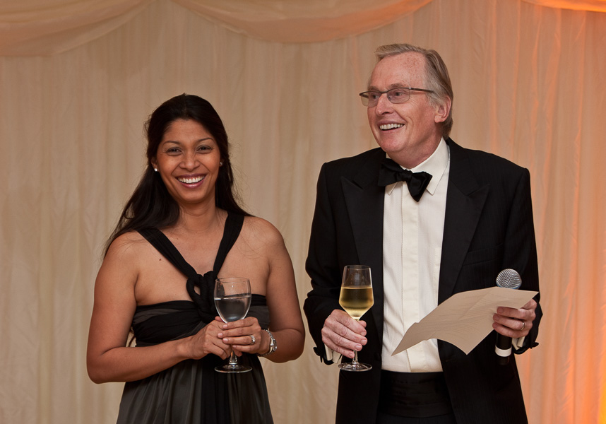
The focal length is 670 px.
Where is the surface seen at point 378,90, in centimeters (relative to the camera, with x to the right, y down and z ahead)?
(26, -42, 234)

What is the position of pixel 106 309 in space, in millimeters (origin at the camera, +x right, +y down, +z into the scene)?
(-694, 345, 2367)

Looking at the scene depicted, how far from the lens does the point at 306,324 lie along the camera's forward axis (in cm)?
453

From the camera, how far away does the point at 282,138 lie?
4.53 metres

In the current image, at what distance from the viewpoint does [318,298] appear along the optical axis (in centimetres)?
242

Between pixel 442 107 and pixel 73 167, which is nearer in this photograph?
pixel 442 107

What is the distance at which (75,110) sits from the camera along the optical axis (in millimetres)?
4375

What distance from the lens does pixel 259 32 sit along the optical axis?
4.20 metres

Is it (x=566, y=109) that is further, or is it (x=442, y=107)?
(x=566, y=109)

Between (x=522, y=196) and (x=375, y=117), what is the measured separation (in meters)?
0.56

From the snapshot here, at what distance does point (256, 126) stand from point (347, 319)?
2.59 m

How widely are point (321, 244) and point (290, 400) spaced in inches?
90.3

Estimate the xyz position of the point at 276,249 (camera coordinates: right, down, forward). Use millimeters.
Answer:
(-104, 149, 2646)

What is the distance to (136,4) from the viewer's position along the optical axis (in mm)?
4117

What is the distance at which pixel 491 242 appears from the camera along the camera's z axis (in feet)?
7.31

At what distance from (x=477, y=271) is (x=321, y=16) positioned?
2409mm

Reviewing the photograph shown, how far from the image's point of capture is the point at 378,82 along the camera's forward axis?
2348mm

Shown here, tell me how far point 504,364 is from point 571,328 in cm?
222

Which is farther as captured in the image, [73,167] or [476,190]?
[73,167]

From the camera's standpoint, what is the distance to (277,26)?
415 cm

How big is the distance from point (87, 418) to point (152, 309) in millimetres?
2384
